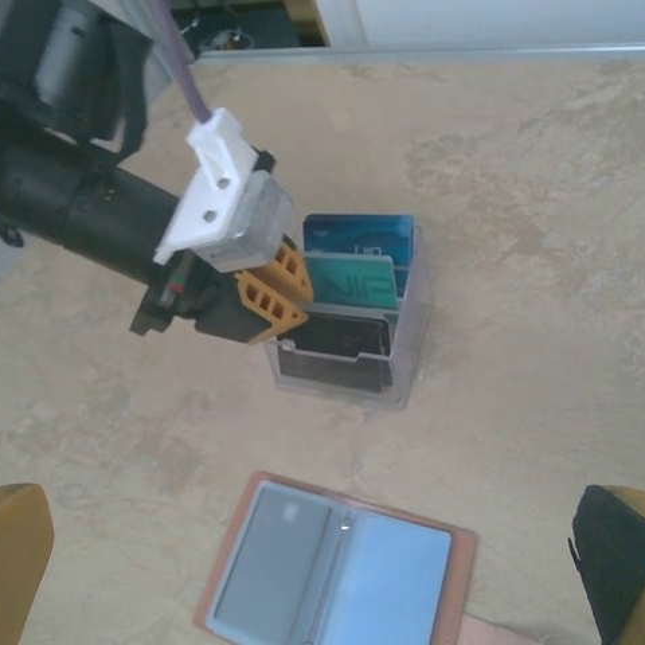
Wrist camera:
Question: The credit card at (359, 281) — how far ahead of the fingertips along the approach axis? No need to be exact. Use a full sentence.
Answer: The approach-axis offset between the TCP and the credit card at (359, 281) is 29cm.

